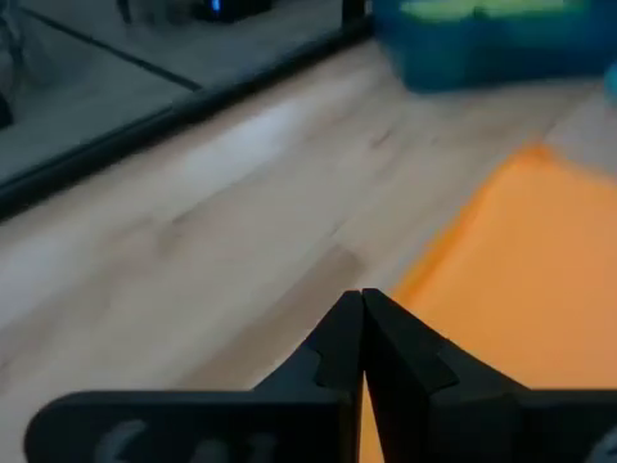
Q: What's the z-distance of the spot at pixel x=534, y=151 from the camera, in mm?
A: 306 mm
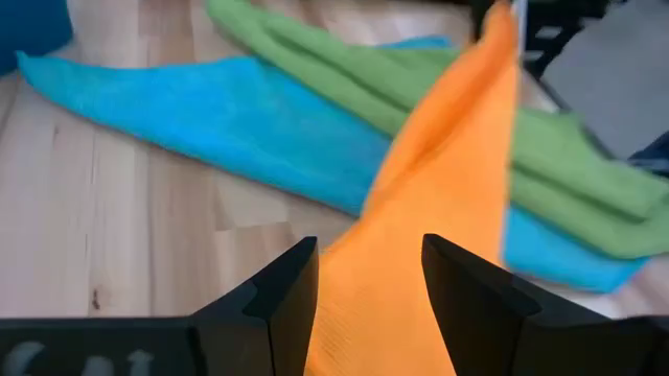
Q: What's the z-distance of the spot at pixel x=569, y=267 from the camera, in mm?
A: 242 mm
